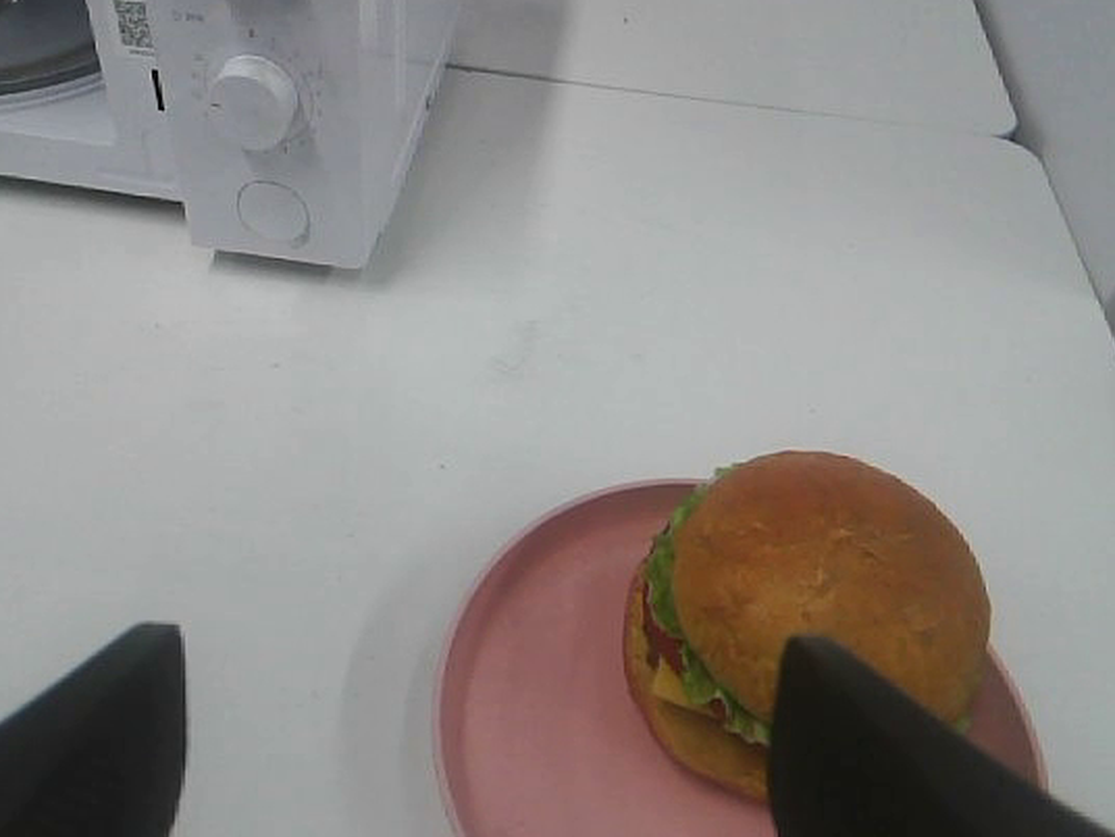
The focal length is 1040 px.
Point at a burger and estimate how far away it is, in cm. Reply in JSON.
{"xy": [804, 617], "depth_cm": 28.9}
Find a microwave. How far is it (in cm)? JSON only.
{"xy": [271, 96], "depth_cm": 44.6}
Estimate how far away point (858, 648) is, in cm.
28.4
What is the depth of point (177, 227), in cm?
56.2
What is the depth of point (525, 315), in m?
0.531
